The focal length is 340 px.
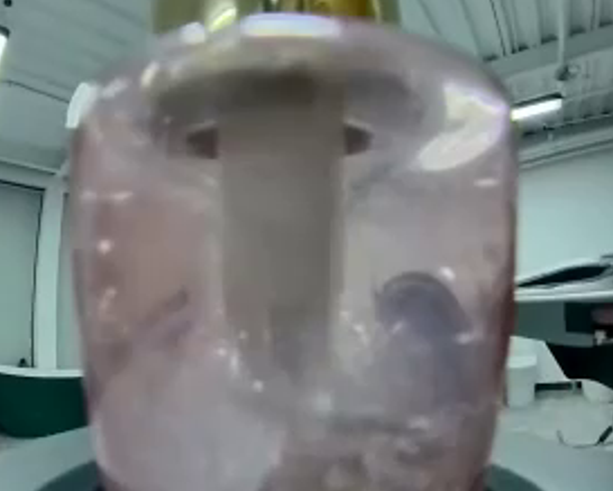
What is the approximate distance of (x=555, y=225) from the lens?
3.292m

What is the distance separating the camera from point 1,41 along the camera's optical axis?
122.2 centimetres

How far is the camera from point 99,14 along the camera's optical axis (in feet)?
5.236

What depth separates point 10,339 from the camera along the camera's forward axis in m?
2.666

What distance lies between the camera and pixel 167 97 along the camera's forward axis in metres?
0.060

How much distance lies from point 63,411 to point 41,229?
1918mm

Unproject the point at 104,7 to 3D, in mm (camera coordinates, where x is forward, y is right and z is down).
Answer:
(1555, -1169, -1419)

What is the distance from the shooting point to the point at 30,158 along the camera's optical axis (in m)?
2.850

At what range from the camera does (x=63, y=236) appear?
3.292 meters

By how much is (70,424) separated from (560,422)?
13.922ft

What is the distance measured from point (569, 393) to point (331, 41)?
420.1 cm

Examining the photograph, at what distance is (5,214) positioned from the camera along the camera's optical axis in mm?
2795

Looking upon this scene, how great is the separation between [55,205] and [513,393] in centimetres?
513.8

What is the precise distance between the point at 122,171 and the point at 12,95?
328.6 centimetres

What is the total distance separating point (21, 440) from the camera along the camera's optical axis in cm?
207.7

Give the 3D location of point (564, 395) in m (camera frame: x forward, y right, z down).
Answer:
(2.821, 2.607, 1.495)

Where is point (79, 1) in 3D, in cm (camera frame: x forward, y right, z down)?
(145.6, -128.4, -142.8)

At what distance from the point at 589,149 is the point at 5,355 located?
6441mm
